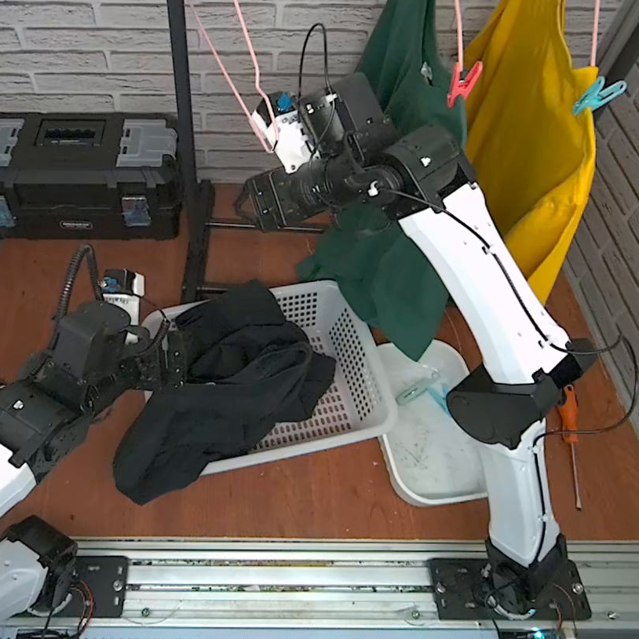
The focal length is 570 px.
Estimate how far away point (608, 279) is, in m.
1.032
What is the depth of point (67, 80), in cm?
107.4
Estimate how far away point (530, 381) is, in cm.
49.4
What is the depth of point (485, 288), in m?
0.496
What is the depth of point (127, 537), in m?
0.816
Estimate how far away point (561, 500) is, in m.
0.838
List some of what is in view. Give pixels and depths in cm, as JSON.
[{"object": "black t-shirt", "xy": [239, 352], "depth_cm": 88.5}, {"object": "red clothespin green shirt", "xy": [463, 88], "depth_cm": 57.2}, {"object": "white perforated laundry basket", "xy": [355, 400], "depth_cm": 90.3}, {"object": "black toolbox", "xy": [73, 176], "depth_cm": 100.7}, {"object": "pink hanger of yellow shirt", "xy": [593, 32], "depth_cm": 60.7}, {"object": "aluminium base rail", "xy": [326, 607], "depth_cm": 74.9}]
